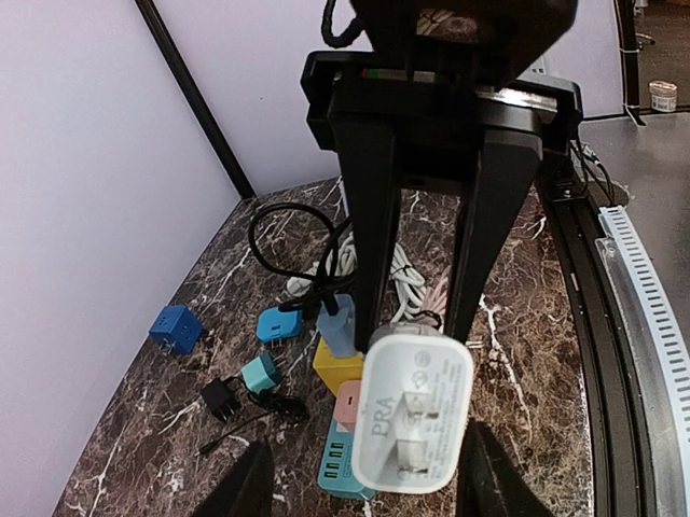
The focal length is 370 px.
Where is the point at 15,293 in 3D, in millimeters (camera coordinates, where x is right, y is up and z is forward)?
(-518, -54, 440)

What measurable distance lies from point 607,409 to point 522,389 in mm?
93

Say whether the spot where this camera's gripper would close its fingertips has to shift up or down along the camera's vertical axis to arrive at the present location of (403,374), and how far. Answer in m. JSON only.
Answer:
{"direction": "up", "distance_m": 0.027}

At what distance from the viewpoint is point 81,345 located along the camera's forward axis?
54.0 cm

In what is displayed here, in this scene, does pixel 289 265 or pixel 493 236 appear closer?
pixel 493 236

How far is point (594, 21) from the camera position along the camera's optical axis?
0.511m

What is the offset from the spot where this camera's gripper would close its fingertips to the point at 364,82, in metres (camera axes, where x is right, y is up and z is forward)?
(0.007, 0.113, 0.021)

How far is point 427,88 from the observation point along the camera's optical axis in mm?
108

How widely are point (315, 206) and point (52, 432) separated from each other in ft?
2.229

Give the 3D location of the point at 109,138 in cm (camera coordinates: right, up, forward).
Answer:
(-46.8, 25.1, 63.7)

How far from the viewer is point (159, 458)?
1.372 feet

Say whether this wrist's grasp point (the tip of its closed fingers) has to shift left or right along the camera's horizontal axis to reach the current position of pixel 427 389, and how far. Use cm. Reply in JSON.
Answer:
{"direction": "right", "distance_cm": 1.9}

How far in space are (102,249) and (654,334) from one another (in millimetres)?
858

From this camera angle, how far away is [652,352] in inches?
10.94

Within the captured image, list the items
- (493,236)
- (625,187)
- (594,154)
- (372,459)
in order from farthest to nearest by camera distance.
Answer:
(594,154) > (625,187) > (493,236) > (372,459)

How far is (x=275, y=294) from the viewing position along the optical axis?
0.599 metres

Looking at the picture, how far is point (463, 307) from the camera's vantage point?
0.372 ft

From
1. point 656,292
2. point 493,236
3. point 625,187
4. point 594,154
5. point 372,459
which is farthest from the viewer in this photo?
point 594,154

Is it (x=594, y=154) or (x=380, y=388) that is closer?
(x=380, y=388)

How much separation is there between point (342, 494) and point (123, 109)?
81.3 cm

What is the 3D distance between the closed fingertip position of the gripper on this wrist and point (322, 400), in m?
0.339

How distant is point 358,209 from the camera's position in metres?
0.114

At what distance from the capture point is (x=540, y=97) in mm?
104

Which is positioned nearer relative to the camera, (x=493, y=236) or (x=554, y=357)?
(x=493, y=236)

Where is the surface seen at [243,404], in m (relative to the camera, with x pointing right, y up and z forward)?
(-0.122, -0.188, 0.448)

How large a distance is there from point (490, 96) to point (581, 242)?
437 mm

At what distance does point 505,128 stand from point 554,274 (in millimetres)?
389
